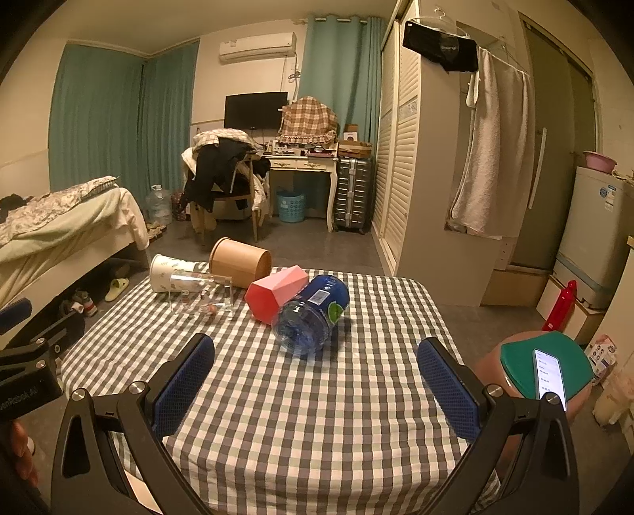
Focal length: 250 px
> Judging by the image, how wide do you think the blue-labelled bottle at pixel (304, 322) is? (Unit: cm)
6cm
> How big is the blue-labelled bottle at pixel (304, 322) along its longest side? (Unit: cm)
12cm
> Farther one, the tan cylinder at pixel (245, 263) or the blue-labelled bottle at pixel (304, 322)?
The tan cylinder
